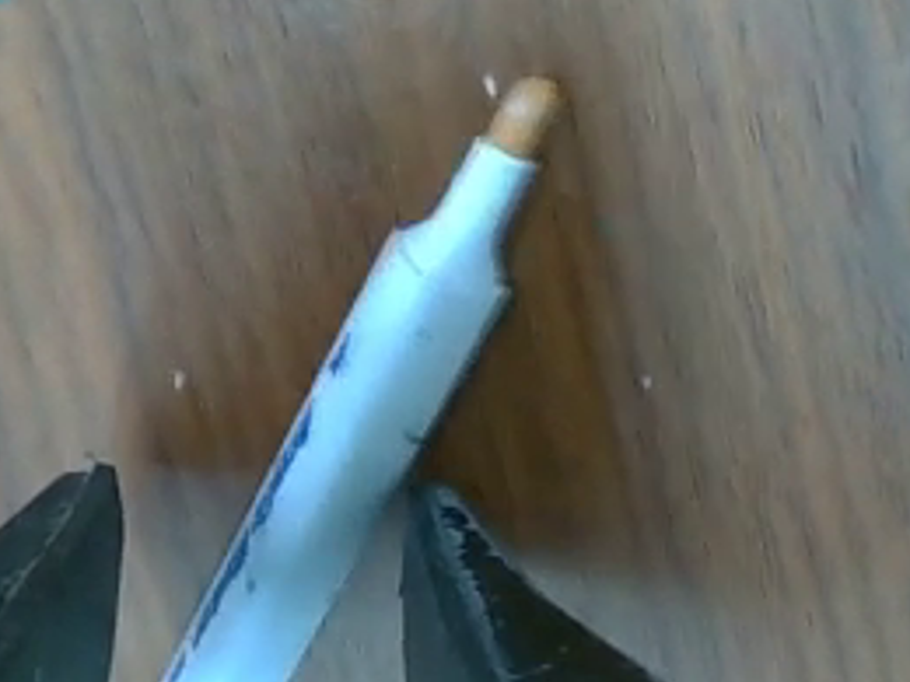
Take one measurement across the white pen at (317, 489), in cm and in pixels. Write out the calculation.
Physical size ≈ 1.2 cm
Edge pixels: (274, 466), (372, 519)
Size in pixels = sqrt((372 - 274)^2 + (519 - 466)^2) = 111 px
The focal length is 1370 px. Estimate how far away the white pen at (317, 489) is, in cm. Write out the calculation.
Distance = focal length * physical size / size in pixels = 1370 * 1.2 / 111 = 14.8 cm
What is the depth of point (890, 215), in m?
0.131
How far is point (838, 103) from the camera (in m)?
0.129
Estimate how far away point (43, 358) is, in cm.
15.6
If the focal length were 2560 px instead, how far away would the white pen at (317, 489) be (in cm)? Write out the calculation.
Distance = focal length * physical size / size in pixels = 2560 * 1.2 / 111 = 27.7 cm
